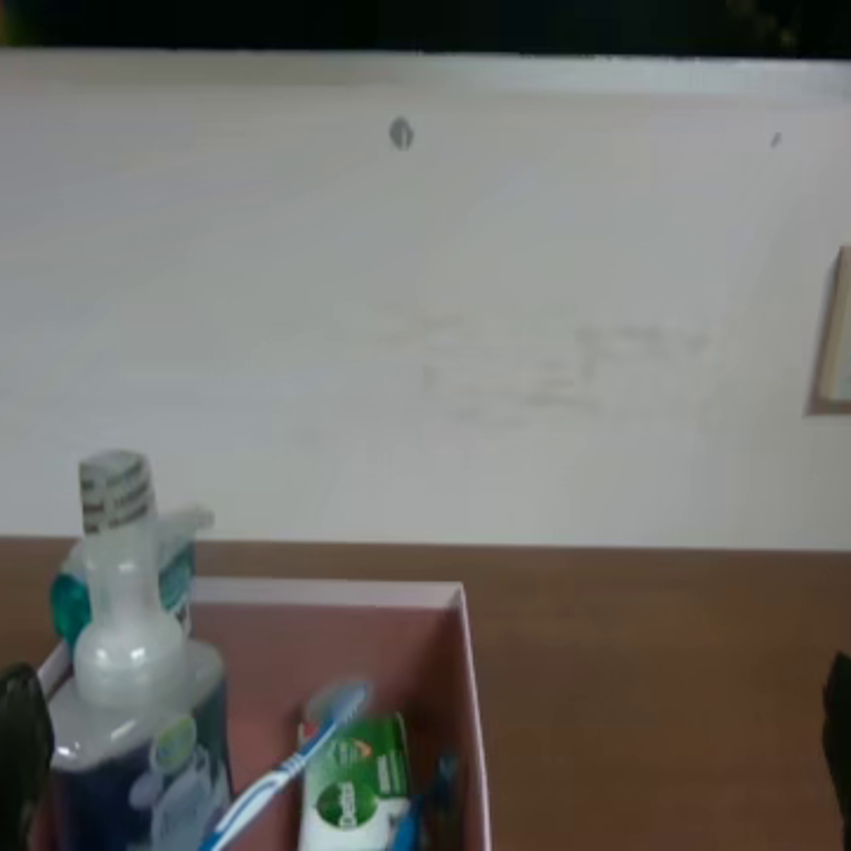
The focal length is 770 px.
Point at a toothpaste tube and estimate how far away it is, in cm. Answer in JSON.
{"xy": [358, 769], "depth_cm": 37.1}
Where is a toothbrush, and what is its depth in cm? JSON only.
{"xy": [353, 696], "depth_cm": 41.2}
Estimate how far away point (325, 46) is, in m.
0.578
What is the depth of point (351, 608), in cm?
42.1
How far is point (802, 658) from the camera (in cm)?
51.5
